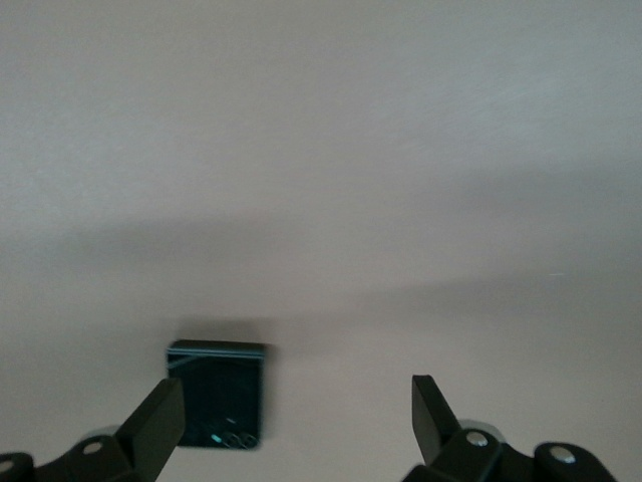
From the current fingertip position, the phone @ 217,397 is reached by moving 0.07 m left, 0.07 m down and 0.12 m forward.
